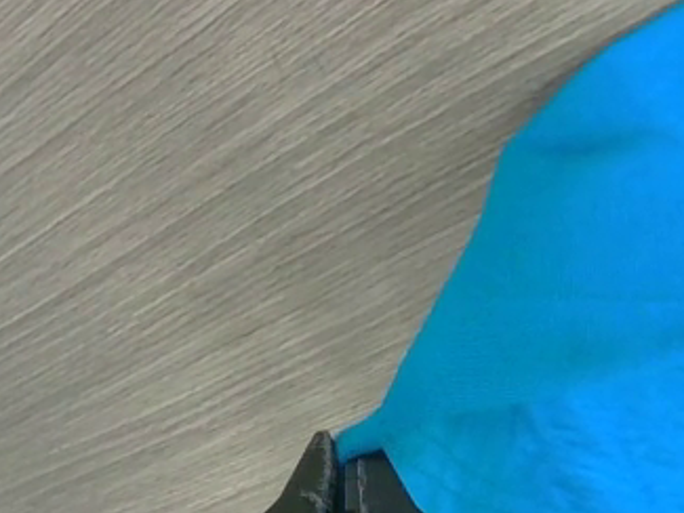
Point x=230, y=171 sits 31.1 centimetres from the camera.
A string stretched from point x=230, y=171 to point x=72, y=120 would measure 6.9 centimetres.
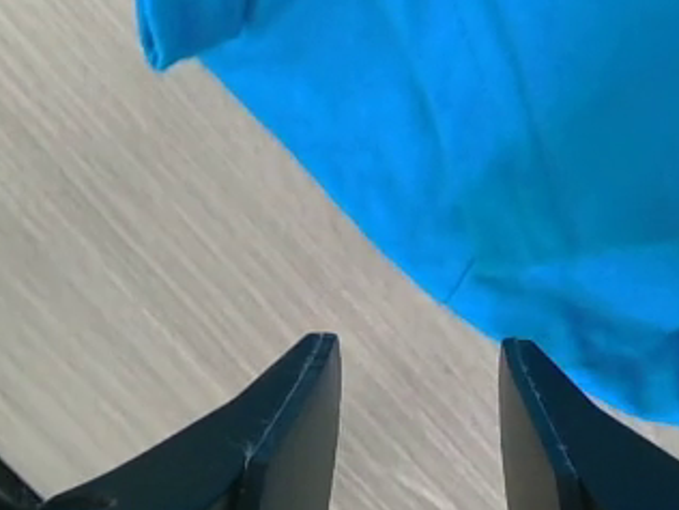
Point x=336, y=16 sits 17.9 centimetres from the camera.
A string stretched from point x=366, y=117 to point x=460, y=336 would measure 6.3 centimetres.
